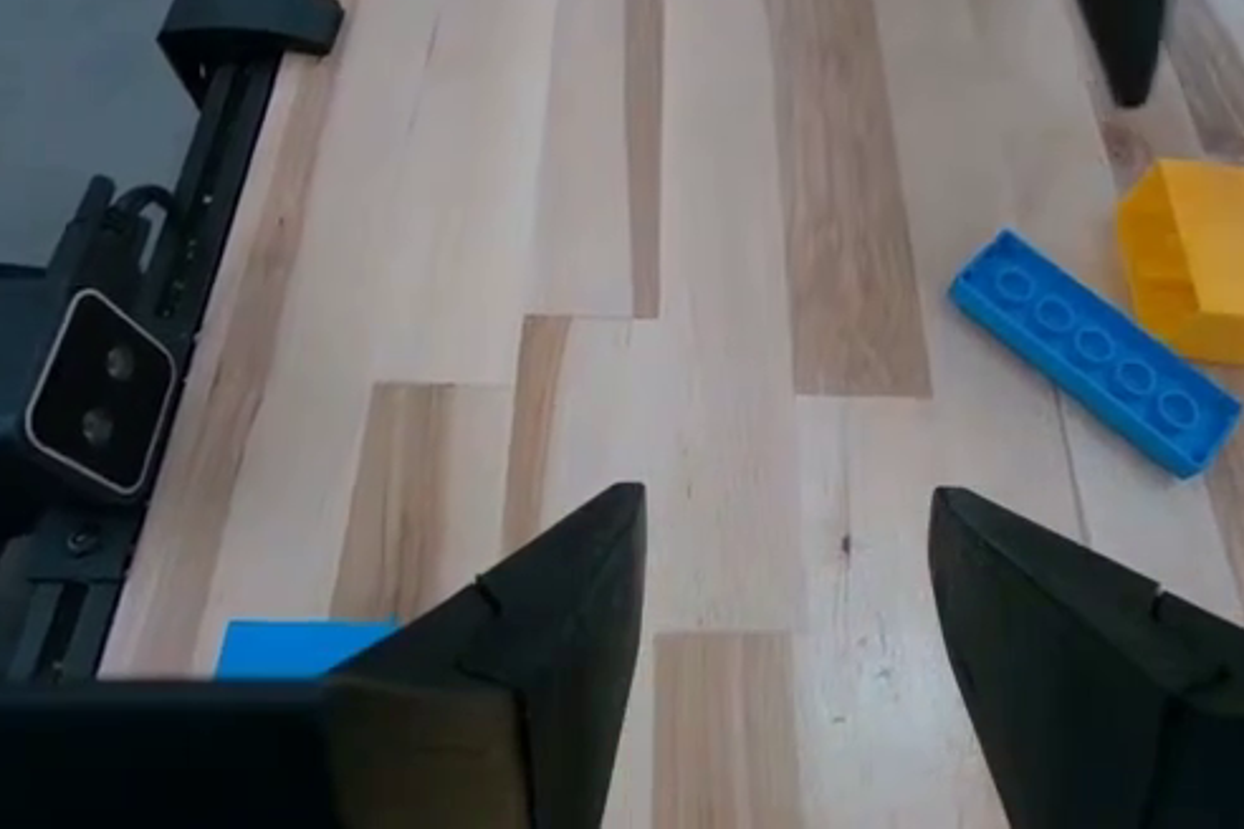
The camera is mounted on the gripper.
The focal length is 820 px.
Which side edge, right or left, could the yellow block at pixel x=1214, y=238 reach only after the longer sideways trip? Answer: left
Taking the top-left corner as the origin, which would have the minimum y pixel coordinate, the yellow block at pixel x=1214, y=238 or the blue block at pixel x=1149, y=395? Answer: the yellow block
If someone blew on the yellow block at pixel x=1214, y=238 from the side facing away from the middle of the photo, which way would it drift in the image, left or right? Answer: left
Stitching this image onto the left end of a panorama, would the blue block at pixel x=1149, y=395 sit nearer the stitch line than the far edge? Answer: yes
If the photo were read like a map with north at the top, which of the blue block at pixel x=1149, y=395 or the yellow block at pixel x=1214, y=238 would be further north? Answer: the yellow block
